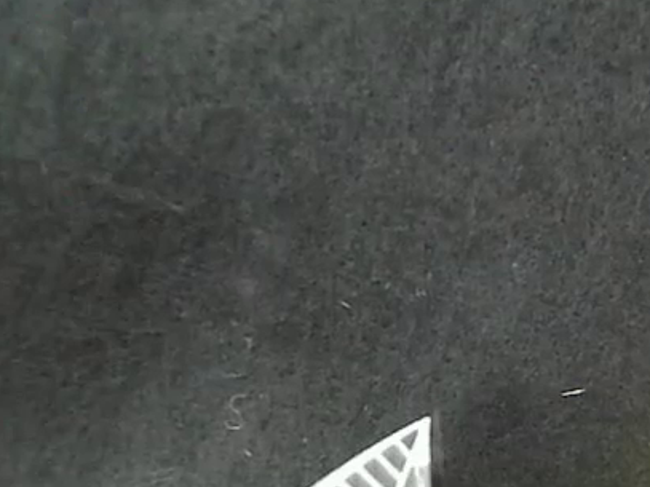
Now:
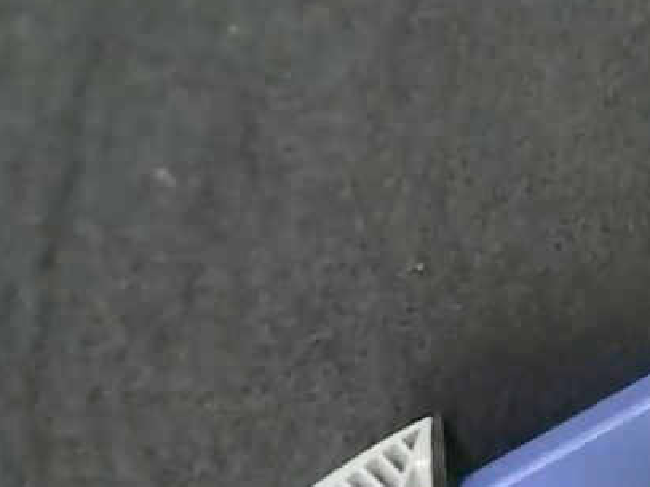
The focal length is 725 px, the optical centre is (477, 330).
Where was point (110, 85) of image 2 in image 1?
out of view
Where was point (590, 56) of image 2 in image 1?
out of view
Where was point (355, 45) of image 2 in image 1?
out of view
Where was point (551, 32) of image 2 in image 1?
out of view
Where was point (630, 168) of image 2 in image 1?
out of view
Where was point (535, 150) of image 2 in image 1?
out of view
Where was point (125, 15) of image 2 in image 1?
out of view
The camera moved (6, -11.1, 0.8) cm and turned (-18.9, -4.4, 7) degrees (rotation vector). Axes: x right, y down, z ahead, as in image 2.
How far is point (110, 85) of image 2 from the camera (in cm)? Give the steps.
Match in image 1: out of view, so can't triangulate
Depth by eye: about 9.6 cm
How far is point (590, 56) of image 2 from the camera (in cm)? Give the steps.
Match in image 1: out of view, so can't triangulate
Depth by eye: about 9.6 cm
